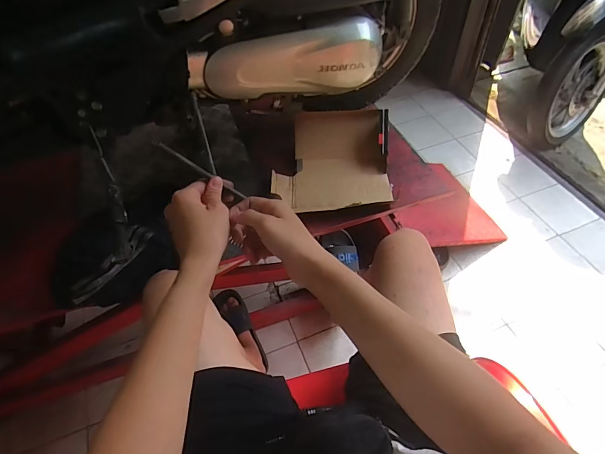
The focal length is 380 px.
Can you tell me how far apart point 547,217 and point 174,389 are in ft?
4.479

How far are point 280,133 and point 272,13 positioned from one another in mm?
319

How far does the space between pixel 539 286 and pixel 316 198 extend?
0.813m

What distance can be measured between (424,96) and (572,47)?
549 mm

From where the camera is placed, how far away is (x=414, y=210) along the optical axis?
113.1 centimetres

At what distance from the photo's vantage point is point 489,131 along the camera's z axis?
1.557m

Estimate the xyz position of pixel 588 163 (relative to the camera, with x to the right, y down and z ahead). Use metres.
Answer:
(1.152, -0.257, 1.508)

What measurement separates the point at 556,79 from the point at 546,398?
1.045 metres

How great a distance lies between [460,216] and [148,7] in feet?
3.466

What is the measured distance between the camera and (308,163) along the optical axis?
870 millimetres

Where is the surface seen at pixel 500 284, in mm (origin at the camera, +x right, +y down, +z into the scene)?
(615, 179, 1163)

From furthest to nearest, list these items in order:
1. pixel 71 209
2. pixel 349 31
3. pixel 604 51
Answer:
1. pixel 604 51
2. pixel 71 209
3. pixel 349 31

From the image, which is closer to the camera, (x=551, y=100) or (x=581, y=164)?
(x=551, y=100)

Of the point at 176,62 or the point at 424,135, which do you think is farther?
the point at 424,135

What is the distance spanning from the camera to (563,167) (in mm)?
1470

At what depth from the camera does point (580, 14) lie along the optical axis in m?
1.214

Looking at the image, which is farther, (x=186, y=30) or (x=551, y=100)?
(x=551, y=100)

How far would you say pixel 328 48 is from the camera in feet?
2.090

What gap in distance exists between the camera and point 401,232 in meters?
0.662

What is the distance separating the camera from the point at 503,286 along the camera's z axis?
1158 millimetres

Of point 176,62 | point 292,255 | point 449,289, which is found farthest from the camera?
point 449,289

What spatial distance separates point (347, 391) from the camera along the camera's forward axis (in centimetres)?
60.3

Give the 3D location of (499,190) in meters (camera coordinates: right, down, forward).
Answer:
(0.727, -0.133, 1.381)
